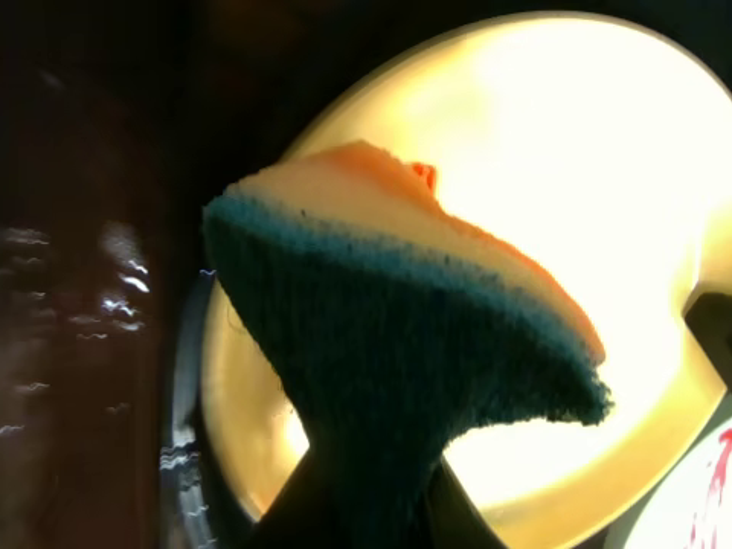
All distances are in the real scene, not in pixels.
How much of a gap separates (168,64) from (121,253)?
0.162 feet

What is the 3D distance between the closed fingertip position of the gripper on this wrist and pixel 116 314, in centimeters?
8.3

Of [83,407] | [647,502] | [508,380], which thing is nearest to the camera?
[508,380]

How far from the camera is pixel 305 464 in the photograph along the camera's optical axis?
0.246 ft

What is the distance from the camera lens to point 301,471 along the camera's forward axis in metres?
0.07

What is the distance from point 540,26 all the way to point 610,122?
43 mm

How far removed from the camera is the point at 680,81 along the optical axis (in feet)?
0.46

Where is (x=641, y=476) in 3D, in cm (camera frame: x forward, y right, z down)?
(19.6, 11.1, 8.2)

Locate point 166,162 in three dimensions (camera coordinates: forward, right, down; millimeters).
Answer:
(127, -51, -29)

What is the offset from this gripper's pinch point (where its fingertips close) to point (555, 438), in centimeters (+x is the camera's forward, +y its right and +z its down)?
(9.8, 7.4, 3.1)

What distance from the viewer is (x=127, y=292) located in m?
0.14

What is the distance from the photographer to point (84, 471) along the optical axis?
0.15 m

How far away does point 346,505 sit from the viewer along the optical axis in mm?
70

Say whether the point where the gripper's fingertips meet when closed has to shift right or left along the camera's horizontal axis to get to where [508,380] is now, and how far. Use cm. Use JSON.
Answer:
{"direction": "right", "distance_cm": 1.8}

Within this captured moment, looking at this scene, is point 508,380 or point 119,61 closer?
point 508,380

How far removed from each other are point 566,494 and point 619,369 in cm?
5.6

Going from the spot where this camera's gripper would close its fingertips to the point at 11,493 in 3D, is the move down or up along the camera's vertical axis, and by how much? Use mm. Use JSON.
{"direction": "down", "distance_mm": 30}

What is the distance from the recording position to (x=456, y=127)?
0.14 m

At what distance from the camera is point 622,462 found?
7.82 inches

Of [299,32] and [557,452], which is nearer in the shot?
[299,32]

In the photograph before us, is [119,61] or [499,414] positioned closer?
[499,414]

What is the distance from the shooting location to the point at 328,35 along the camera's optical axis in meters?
0.13

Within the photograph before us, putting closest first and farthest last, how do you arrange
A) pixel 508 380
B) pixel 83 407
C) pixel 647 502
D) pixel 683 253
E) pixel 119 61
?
pixel 508 380
pixel 119 61
pixel 83 407
pixel 683 253
pixel 647 502

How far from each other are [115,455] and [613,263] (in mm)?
175

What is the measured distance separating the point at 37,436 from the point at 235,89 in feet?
0.37

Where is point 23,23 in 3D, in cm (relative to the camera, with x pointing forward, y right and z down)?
(11.0, -7.6, -5.6)

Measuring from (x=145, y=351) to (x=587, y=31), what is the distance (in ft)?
0.48
